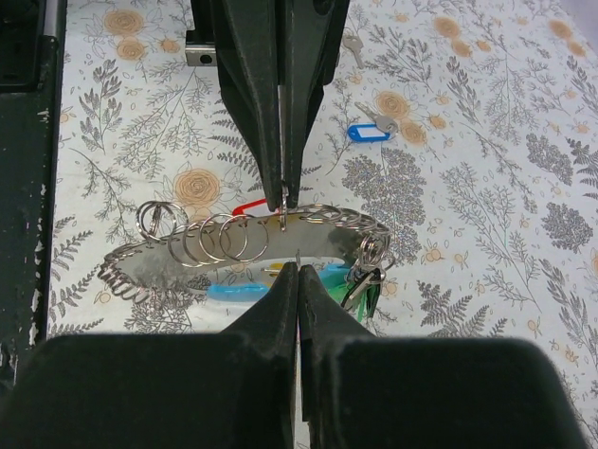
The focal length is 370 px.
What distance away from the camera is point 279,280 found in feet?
0.406

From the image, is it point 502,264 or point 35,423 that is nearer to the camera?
point 35,423

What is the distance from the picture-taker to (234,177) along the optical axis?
13.41 inches

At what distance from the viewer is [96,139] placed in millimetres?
329

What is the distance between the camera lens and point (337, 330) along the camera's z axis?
83 millimetres

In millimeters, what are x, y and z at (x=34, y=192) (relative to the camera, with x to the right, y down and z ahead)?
(-214, -26, 299)

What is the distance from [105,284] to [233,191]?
128 mm

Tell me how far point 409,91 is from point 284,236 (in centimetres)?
33.8

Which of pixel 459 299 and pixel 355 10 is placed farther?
pixel 355 10

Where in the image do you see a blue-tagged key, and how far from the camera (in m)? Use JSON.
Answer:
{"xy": [368, 132], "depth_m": 0.388}

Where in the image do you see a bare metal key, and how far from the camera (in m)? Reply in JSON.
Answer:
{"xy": [351, 48], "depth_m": 0.443}

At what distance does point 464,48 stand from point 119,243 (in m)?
0.479

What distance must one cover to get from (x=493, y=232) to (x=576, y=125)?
0.229 metres

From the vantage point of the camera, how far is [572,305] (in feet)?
1.160

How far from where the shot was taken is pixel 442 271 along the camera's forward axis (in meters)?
0.342

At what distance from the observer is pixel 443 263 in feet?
1.132

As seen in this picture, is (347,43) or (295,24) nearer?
(295,24)

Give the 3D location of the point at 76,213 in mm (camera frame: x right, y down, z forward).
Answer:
(-180, -9, 299)

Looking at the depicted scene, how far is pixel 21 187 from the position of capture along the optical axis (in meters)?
0.298
